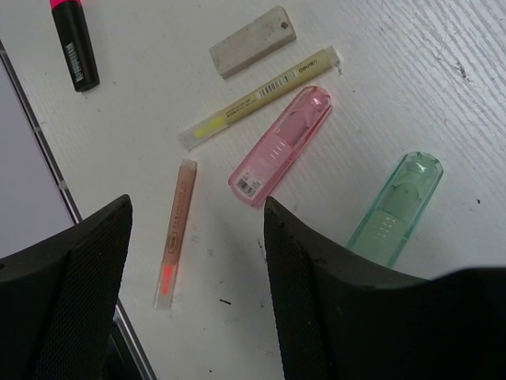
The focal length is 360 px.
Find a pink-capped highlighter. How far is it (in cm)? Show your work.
Position in the image: (72, 28)
Opposite edges: (57, 32), (87, 24)
Span in pixels = sqrt((87 - 57)^2 + (32 - 24)^2) = 31 px
True span: about 2.6 cm
Depth = focal length * true span / span in pixels = 360 * 2.6 / 31 = 30.2 cm
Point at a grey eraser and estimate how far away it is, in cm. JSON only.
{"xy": [252, 40], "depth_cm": 22.6}
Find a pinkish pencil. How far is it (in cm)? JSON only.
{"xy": [176, 230], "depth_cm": 26.9}
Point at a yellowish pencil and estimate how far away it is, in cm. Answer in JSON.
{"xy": [263, 96], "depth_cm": 22.6}
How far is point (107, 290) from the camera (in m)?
0.12
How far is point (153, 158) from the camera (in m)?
0.28
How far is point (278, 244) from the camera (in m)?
0.12
